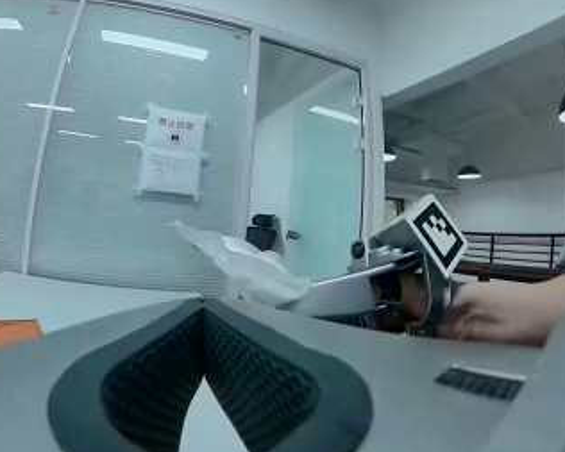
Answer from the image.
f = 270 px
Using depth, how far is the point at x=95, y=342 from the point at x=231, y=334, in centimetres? Just about 4.5 centimetres.
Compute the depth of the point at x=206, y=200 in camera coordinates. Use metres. It's 1.391 metres away.
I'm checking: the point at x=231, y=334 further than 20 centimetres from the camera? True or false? False.
